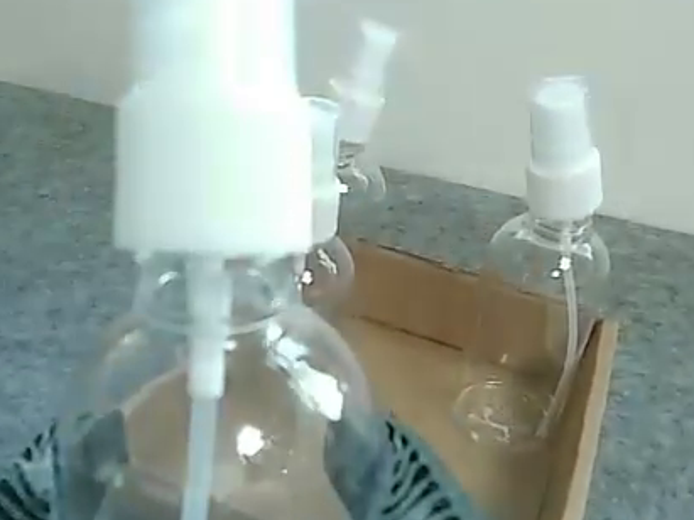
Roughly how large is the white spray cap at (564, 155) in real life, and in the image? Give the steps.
Physical size ≈ 4.4 cm
Edges: (564, 76), (564, 220)
Apparent size = 220 - 76 = 144 px
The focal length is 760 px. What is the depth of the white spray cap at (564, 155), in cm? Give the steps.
Distance from the camera = focal length * physical size / apparent size = 760 * 4.4 / 144 = 23.2 cm
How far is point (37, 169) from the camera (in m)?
0.468
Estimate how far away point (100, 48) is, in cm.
52.4
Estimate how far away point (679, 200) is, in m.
0.429
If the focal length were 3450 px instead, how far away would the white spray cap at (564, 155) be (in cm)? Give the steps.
Distance from the camera = focal length * physical size / apparent size = 3450 * 4.4 / 144 = 105.4 cm
